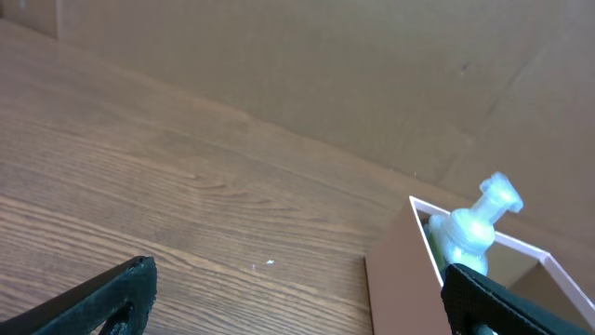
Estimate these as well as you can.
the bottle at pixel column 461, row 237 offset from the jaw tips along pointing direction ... 147 millimetres.
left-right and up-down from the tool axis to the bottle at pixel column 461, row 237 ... Right by 149 millimetres / down by 104 millimetres.
